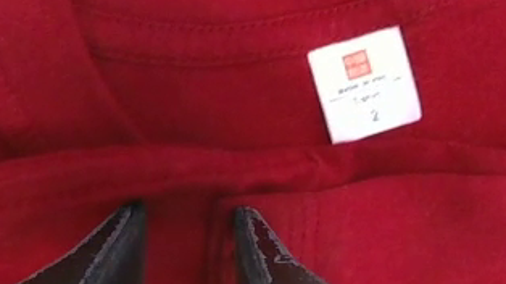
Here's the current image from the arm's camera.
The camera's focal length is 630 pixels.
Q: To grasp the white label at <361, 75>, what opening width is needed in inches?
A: The white label at <361, 75> is roughly 1.1 inches across.
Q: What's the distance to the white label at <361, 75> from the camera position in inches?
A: The distance from the camera to the white label at <361, 75> is 6.6 inches.
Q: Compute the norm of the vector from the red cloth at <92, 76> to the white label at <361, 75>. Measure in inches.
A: The distance of the red cloth at <92, 76> from the white label at <361, 75> is about 2.8 inches.
